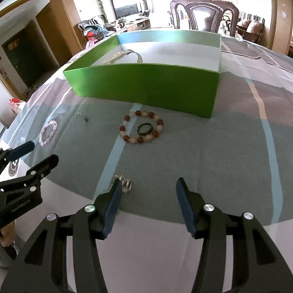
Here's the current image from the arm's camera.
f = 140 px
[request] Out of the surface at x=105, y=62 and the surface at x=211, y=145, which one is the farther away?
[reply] the surface at x=105, y=62
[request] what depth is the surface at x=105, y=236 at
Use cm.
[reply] 6.3 cm
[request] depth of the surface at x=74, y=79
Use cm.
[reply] 21.8 cm
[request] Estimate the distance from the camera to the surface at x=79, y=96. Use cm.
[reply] 26.5 cm
